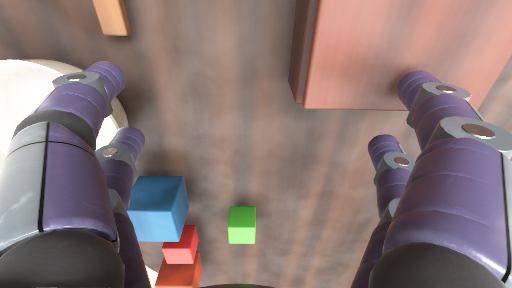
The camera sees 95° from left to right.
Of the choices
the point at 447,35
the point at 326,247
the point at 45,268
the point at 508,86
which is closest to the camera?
the point at 45,268

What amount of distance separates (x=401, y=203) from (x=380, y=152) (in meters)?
0.095

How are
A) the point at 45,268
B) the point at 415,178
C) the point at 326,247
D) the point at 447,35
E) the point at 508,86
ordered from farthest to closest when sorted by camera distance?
the point at 326,247
the point at 508,86
the point at 447,35
the point at 415,178
the point at 45,268

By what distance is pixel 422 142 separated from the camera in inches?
3.62

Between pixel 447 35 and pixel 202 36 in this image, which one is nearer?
pixel 447 35

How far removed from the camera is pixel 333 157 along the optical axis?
9.80 inches

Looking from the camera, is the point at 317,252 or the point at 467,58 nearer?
the point at 467,58

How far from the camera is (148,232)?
0.787 feet

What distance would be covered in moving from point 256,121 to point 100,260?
18.7 cm

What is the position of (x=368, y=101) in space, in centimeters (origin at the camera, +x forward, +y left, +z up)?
(14.8, -7.1, 2.7)

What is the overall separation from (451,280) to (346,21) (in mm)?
121

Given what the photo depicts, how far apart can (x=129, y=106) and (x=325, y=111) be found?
0.588ft

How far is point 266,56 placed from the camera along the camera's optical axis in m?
0.189

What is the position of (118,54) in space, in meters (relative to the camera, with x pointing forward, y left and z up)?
(0.188, 0.110, 0.071)

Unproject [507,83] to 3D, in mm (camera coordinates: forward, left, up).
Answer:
(203, -217, 52)

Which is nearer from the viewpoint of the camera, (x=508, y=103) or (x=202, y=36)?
(x=202, y=36)

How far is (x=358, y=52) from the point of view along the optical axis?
0.430 ft

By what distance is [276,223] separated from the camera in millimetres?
313

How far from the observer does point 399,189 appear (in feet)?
0.382

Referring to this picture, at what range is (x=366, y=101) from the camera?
0.486ft

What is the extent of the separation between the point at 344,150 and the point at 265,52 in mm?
129

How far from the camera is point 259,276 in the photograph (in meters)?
0.394

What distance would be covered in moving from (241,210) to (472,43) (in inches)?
9.76
